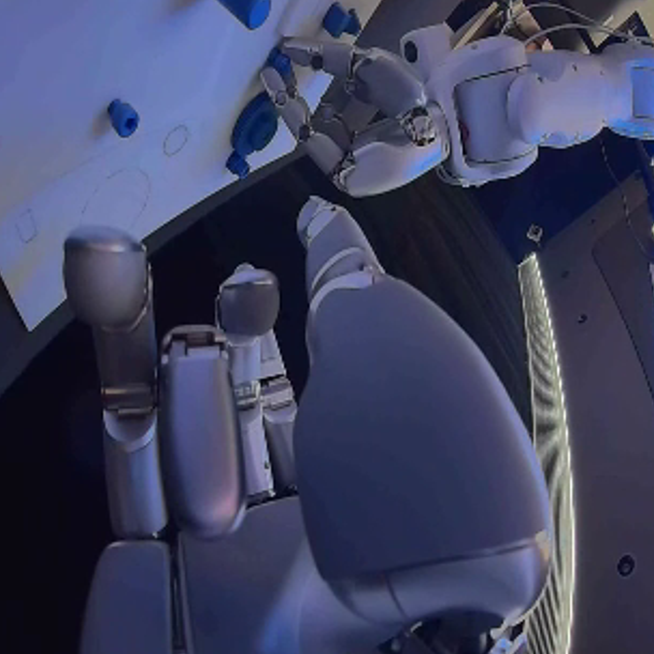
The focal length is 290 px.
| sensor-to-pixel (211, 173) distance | 0.270 metres |
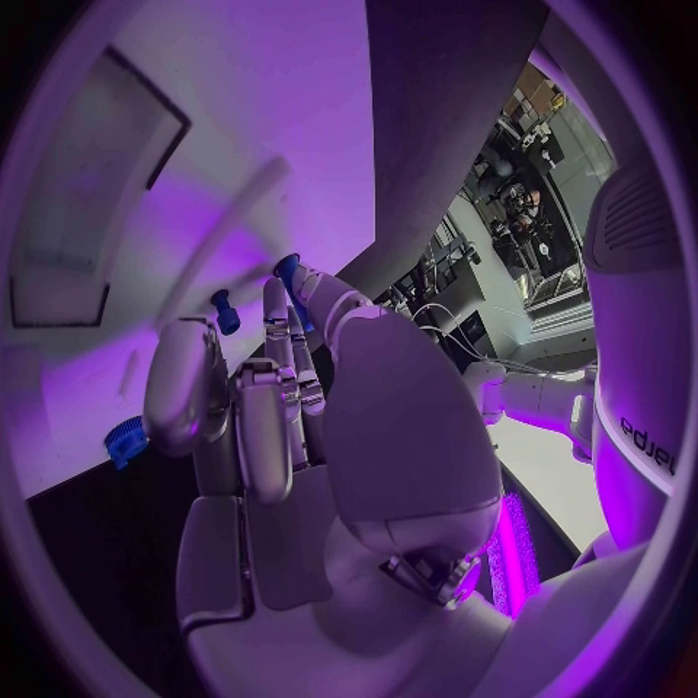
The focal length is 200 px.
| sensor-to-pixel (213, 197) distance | 0.060 metres |
